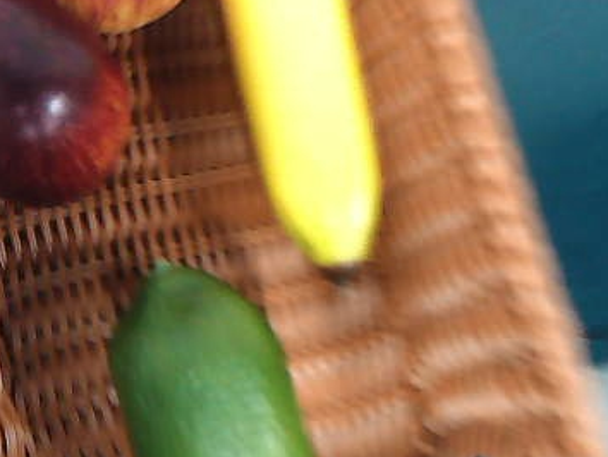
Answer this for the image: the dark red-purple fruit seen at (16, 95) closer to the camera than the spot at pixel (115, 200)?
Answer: Yes
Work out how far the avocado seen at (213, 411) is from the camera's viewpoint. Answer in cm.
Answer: 20.5 centimetres
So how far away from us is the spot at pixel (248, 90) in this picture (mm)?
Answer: 259 millimetres
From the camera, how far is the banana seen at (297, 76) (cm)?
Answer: 25.0 centimetres
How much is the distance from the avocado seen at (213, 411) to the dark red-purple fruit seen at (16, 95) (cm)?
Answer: 10.1 centimetres
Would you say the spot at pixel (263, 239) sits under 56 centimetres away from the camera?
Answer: Yes
